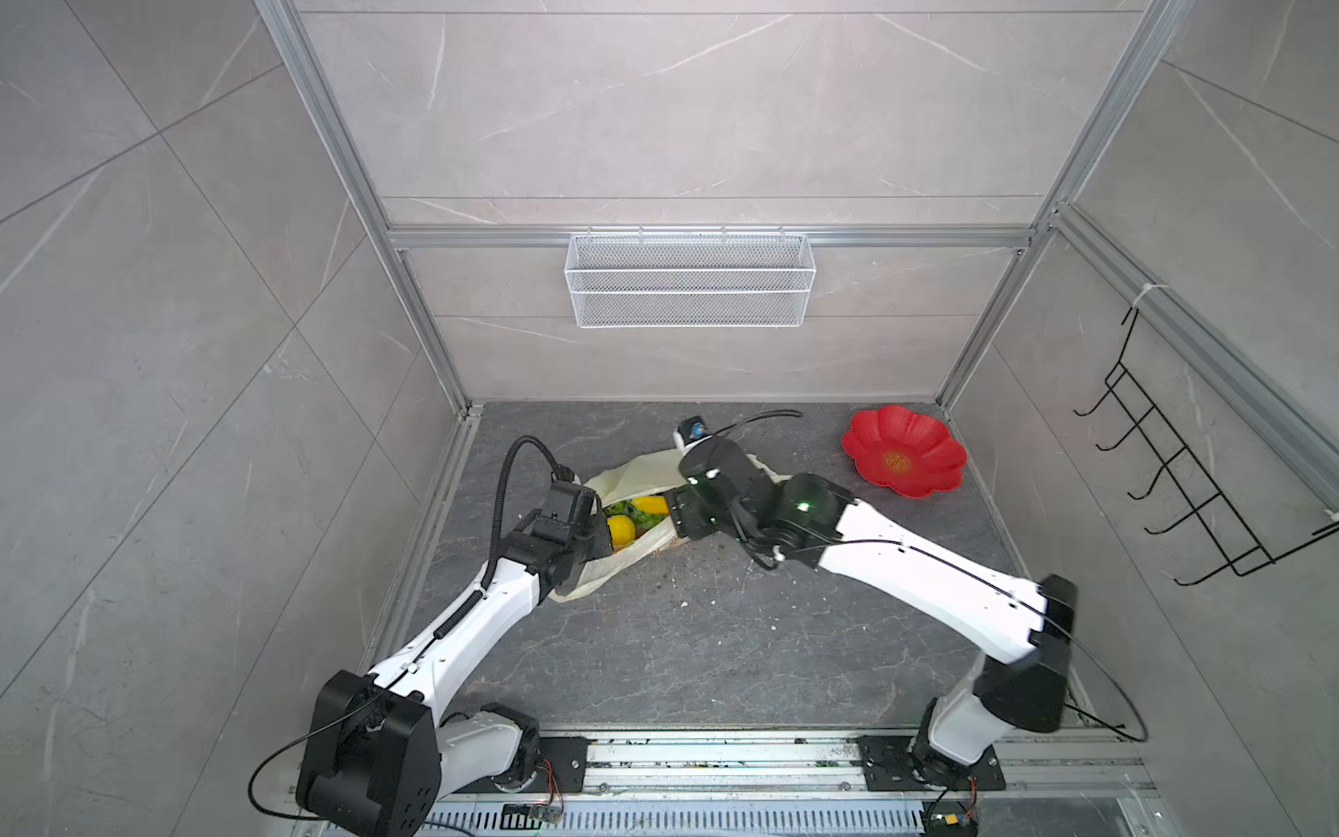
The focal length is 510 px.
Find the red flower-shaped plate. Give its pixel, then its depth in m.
(899, 448), 1.145 m
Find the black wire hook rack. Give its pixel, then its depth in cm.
(1167, 450), 72.2 cm
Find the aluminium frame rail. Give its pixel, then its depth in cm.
(325, 105), 76.6 cm
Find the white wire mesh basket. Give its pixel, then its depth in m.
(608, 288), 0.955 m
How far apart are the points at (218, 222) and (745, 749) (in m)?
0.994
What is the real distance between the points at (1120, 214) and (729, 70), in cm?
64.7
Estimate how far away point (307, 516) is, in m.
0.770
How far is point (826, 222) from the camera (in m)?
0.929
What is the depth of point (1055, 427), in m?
0.949
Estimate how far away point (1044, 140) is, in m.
0.832
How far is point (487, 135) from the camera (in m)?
0.818
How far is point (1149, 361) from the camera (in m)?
0.751
